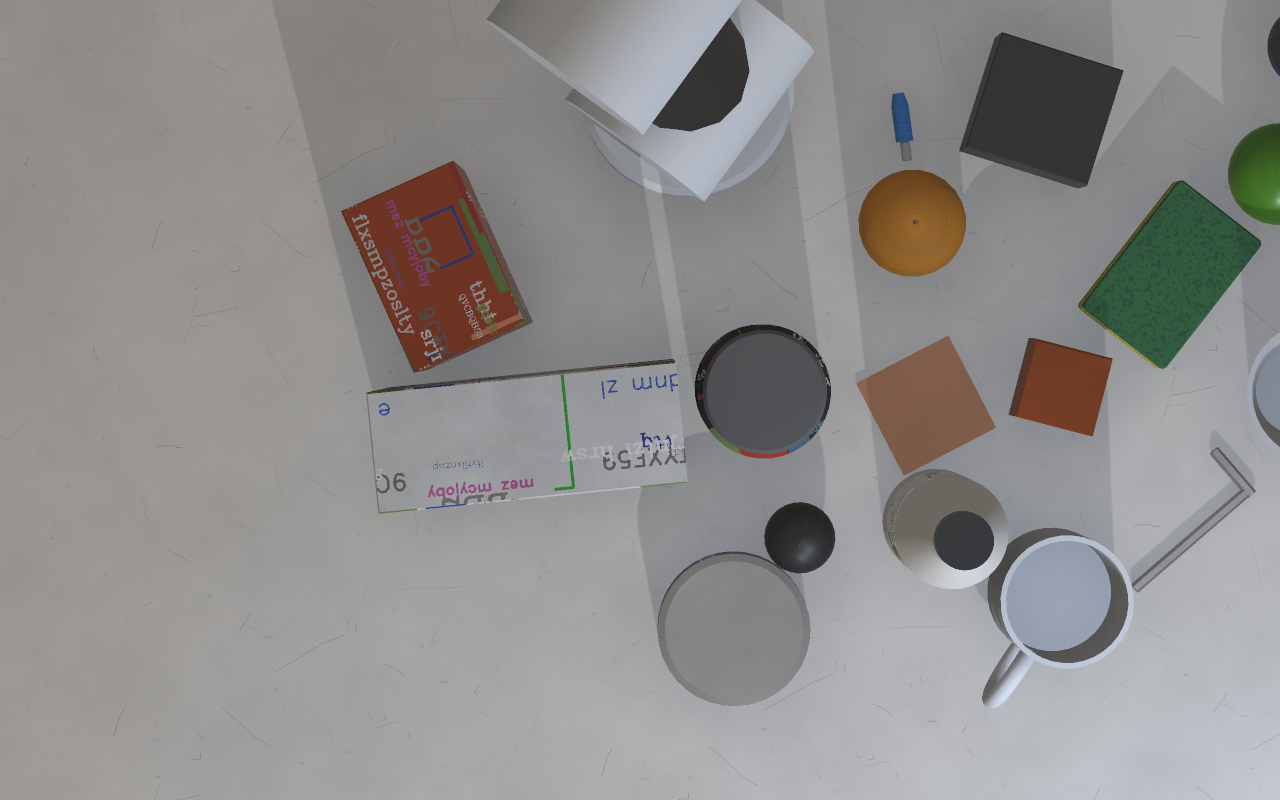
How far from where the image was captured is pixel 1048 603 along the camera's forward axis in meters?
2.56

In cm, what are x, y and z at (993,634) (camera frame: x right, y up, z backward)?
(19.9, -13.2, -256.6)

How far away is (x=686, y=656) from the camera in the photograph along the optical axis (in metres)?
2.53

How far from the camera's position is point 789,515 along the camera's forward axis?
8.304 feet

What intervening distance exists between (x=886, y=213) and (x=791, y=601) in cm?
22.2

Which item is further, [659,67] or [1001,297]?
[1001,297]

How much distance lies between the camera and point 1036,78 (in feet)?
8.23

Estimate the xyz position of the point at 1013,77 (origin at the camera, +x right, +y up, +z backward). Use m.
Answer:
(0.206, 0.178, -2.508)

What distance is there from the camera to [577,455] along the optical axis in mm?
2352

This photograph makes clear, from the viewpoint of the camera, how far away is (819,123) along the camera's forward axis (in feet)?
8.40

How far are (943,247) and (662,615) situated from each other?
0.26 metres

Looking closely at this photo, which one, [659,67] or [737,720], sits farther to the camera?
[737,720]

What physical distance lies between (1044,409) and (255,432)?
443 millimetres

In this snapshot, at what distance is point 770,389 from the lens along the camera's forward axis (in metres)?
2.43

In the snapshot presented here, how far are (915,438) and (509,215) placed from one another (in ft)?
0.85

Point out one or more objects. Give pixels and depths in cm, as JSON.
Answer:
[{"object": "cube", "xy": [1060, 386], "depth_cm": 251.9}, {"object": "ball", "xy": [799, 537], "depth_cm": 252.5}]

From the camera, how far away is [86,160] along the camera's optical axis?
256.2 centimetres
